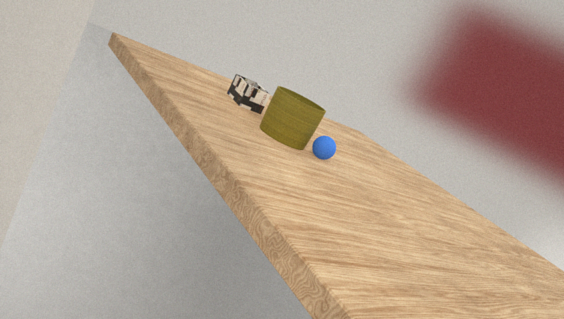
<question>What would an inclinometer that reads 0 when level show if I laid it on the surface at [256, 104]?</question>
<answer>90°</answer>
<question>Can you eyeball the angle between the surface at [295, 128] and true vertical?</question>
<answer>3°</answer>
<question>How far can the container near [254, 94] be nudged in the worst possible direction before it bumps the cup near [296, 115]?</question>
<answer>7 cm</answer>
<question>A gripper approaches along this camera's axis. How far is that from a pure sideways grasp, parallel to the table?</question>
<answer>14°</answer>
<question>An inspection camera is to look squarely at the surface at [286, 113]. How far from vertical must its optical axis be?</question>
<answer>89°</answer>
